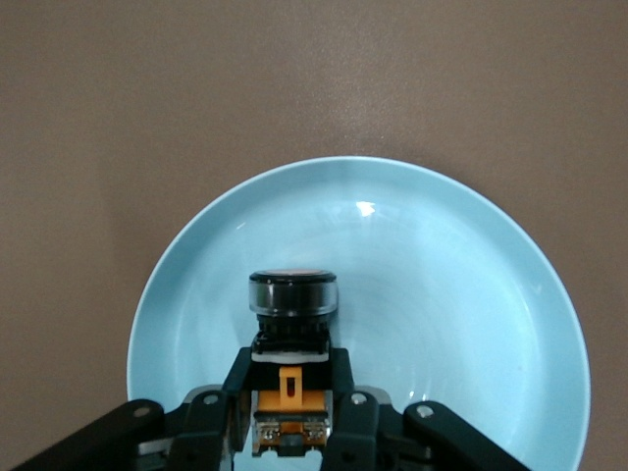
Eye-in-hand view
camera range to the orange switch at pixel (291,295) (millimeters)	141
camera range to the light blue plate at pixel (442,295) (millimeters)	162
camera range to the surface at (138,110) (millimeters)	176
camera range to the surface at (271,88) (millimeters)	171
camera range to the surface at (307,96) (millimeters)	169
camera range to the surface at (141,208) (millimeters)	177
